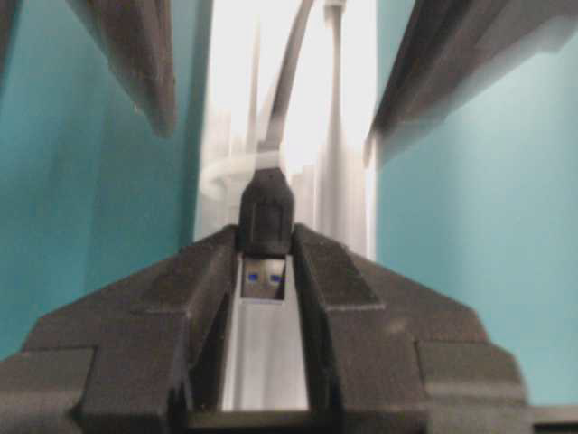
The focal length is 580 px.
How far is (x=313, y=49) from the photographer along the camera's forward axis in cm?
21.4

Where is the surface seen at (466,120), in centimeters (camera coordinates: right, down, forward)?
(7.2, -3.6, 22.1)

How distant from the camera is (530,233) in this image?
0.695 ft

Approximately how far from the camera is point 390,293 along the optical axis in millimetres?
94

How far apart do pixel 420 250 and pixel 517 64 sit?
85 millimetres

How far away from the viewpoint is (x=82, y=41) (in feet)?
0.750

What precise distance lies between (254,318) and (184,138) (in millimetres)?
76

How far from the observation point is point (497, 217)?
213mm

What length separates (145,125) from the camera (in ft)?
0.724

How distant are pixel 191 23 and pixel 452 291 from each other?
0.145m

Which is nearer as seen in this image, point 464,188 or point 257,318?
point 257,318

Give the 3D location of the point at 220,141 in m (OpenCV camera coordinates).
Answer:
(-0.020, -0.025, 0.204)

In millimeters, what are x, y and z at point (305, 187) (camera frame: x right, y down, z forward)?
(10, -9, 202)

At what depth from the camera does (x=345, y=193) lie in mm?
201

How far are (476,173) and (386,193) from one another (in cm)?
3.5

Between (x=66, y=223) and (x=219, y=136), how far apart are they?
0.216ft

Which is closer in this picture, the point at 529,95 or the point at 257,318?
the point at 257,318

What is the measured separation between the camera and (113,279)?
0.683 feet

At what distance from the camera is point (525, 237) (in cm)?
21.2

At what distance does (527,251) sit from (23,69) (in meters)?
0.206
